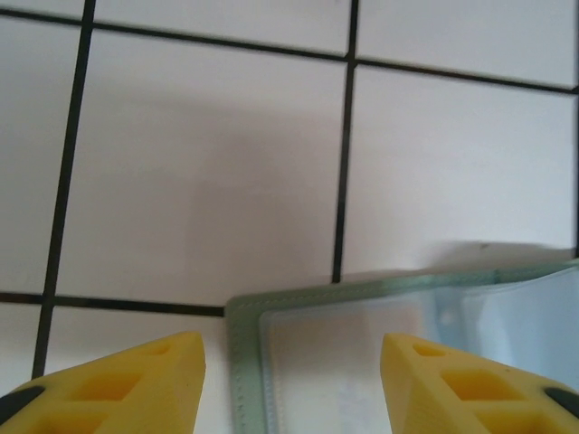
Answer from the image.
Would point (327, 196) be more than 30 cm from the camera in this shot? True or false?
False.
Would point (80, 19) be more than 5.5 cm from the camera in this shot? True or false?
True.
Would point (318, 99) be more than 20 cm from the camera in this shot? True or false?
False.
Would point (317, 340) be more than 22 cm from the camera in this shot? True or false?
False.
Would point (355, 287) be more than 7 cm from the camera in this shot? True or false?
True.
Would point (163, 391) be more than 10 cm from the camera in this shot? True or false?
False.
